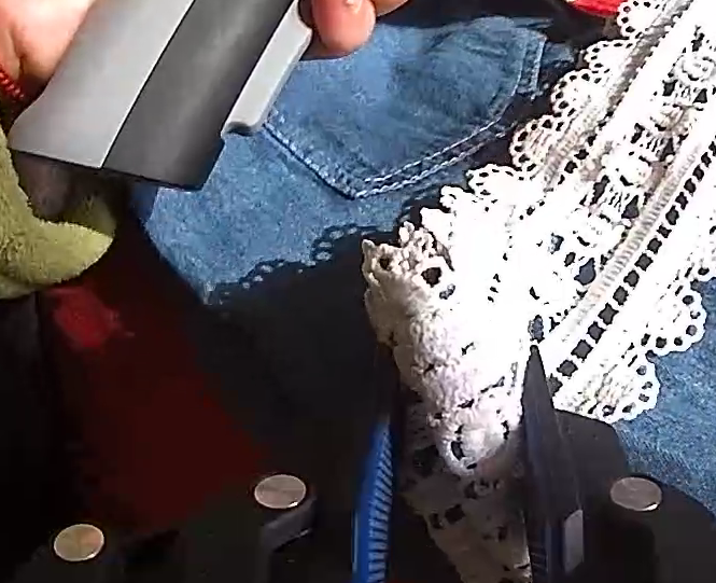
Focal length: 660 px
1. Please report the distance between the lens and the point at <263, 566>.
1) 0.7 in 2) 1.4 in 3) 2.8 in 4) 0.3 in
3
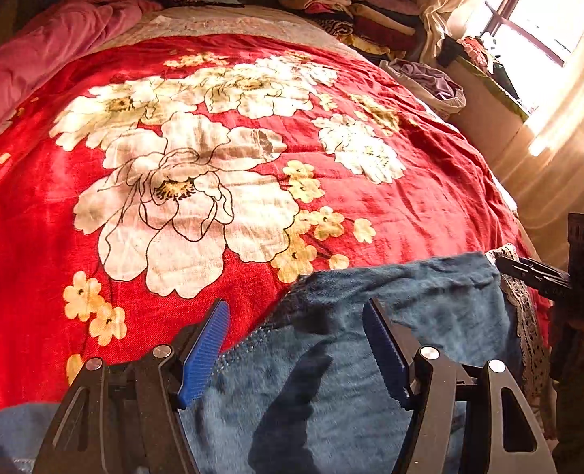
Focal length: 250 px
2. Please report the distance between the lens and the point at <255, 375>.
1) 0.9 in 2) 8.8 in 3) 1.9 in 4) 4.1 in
4
